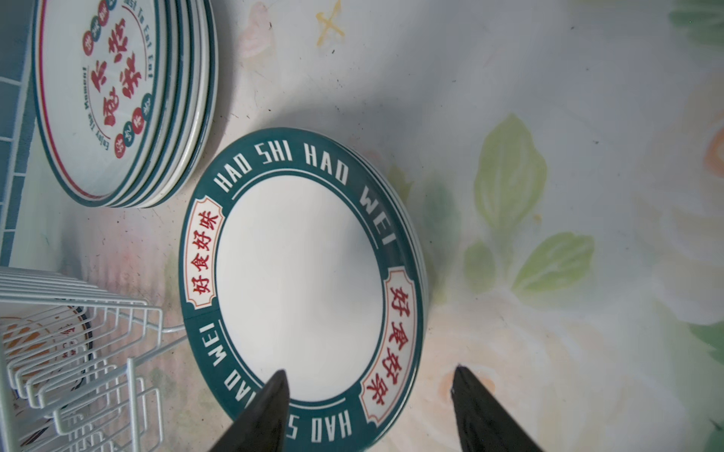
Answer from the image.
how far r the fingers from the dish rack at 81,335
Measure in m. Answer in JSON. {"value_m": 0.45}
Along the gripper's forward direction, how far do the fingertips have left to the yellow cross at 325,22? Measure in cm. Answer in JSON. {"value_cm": 14}
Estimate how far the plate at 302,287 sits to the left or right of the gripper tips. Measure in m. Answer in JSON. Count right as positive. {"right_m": -0.04}
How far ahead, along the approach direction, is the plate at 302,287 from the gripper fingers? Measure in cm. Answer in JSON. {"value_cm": 7}
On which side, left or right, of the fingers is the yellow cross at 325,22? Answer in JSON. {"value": "left"}
